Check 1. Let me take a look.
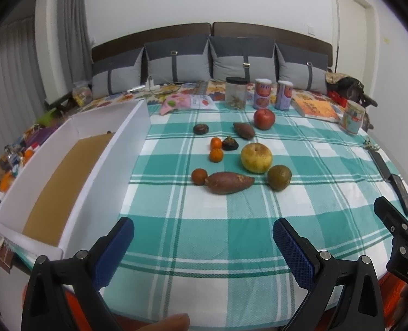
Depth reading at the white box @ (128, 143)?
345 millimeters

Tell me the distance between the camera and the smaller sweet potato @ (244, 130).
431 millimeters

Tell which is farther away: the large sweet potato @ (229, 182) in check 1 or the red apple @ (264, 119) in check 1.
The red apple

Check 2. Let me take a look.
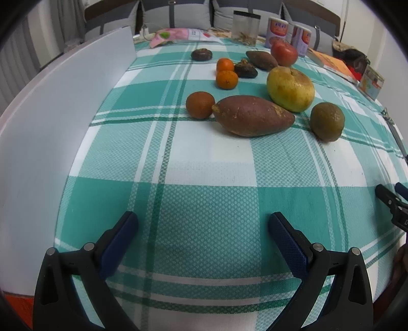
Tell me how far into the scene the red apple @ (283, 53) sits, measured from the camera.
241 millimeters

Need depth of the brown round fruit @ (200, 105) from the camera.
150 millimeters

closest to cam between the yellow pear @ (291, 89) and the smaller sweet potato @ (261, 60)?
The yellow pear

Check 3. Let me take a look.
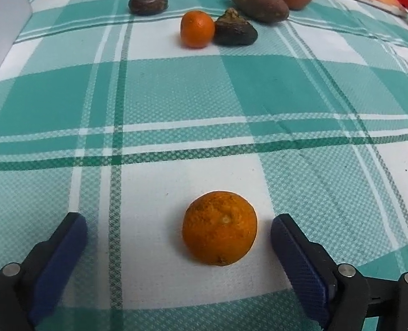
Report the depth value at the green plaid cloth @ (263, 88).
178 millimeters

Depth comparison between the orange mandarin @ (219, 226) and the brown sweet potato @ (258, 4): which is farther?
The brown sweet potato

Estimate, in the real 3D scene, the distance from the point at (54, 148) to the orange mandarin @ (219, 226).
107 millimeters

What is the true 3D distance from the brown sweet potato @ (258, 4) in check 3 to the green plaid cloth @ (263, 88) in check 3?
122 millimeters

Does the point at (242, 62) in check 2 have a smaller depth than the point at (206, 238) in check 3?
No

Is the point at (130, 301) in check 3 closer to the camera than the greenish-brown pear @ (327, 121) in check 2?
Yes

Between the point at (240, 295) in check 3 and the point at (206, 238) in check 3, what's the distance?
32 millimeters

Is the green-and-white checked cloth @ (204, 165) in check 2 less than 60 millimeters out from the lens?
No

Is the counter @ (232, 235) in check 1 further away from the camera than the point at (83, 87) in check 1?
No

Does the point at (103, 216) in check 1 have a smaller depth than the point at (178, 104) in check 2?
No

